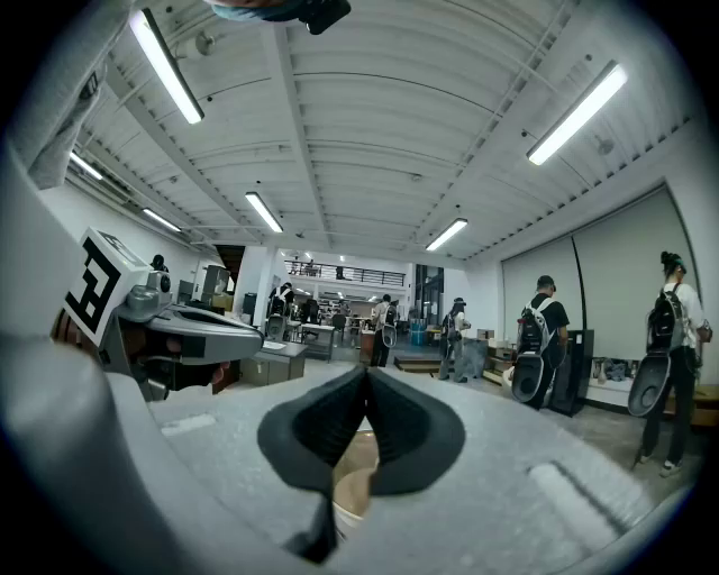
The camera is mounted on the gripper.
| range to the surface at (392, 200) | 2.6 metres. |
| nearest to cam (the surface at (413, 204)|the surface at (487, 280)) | The surface at (413, 204). |
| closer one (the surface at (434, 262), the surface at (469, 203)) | The surface at (469, 203). |
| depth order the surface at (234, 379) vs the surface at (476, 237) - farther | The surface at (476, 237). |
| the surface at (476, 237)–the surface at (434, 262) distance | 1.5 metres. |
